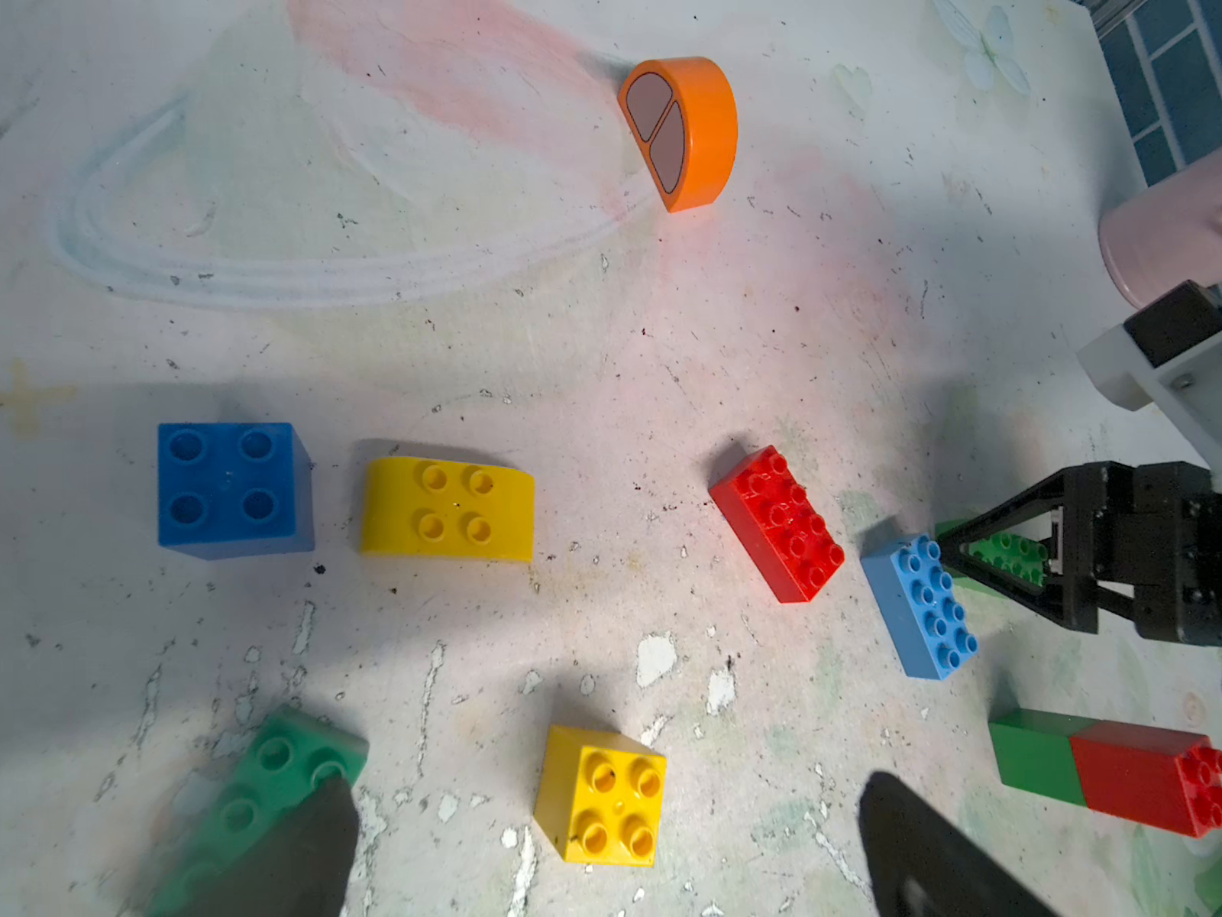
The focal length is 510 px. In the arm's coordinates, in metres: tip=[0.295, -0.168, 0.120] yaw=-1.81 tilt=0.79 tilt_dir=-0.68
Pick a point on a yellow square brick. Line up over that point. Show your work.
Yellow square brick: pixel (438, 507)
Spot straight below the gripper: (494, 699)
Gap right in the picture ~ -0.027 m
Gap up in the picture ~ 0.063 m
Picture right, in the arm's axes = (cos(yaw), sin(yaw)) = (cos(-1.81), sin(-1.81)) = (-0.237, -0.972)
Picture up, in the arm's axes = (-sin(yaw), cos(yaw)) = (0.972, -0.237)
Move = gap right * picture right + gap up * picture up = -0.027 * (-0.237, -0.972) + 0.063 * (0.972, -0.237) = (0.068, 0.011) m
Goal = tip + move = (0.295, -0.168) + (0.068, 0.011) = (0.363, -0.157) m
Distance to move = sqrt(0.068**2 + 0.011**2) = 0.069 m
Lined up already (within 0.02 m)? 0.069 >= 0.02, so no
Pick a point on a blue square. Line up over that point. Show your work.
Blue square: pixel (911, 584)
Spot straight below the gripper: (494, 699)
Gap right in the picture ~ 0.203 m
Gap up in the picture ~ 0.042 m
Picture right, in the arm's axes = (cos(yaw), sin(yaw)) = (cos(-1.81), sin(-1.81)) = (-0.237, -0.972)
Picture up, in the arm's axes = (-sin(yaw), cos(yaw)) = (0.972, -0.237)
Move = gap right * picture right + gap up * picture up = 0.203 * (-0.237, -0.972) + 0.042 * (0.972, -0.237) = (-0.007, -0.207) m
Goal = tip + move = (0.295, -0.168) + (-0.007, -0.207) = (0.288, -0.375) m
Distance to move = sqrt((-0.007)**2 + (-0.207)**2) = 0.207 m
Lined up already (within 0.02 m)? 0.207 >= 0.02, so no
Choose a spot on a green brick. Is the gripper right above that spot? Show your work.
Green brick: pixel (1029, 733)
Spot straight below the gripper: (494, 699)
Gap right in the picture ~ 0.278 m
Gap up in the picture ~ -0.030 m
Picture right, in the arm's axes = (cos(yaw), sin(yaw)) = (cos(-1.81), sin(-1.81)) = (-0.237, -0.972)
Picture up, in the arm's axes = (-sin(yaw), cos(yaw)) = (0.972, -0.237)
Move = gap right * picture right + gap up * picture up = 0.278 * (-0.237, -0.972) + (-0.030) * (0.972, -0.237) = (-0.095, -0.263) m
Goal = tip + move = (0.295, -0.168) + (-0.095, -0.263) = (0.200, -0.431) m
Distance to move = sqrt((-0.095)**2 + (-0.263)**2) = 0.280 m
Lined up (within 0.02 m)? 0.280 >= 0.02, so no
